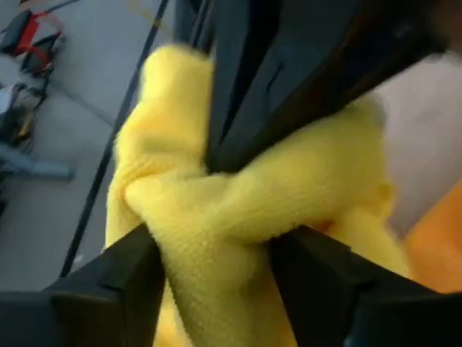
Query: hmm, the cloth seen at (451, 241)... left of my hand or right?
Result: Right
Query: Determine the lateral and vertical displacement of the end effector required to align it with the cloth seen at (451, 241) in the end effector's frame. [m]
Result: Right 0.12 m, down 0.03 m
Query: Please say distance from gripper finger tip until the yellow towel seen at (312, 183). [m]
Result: Around 0.04 m
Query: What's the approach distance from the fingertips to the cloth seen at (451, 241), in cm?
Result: Around 4 cm
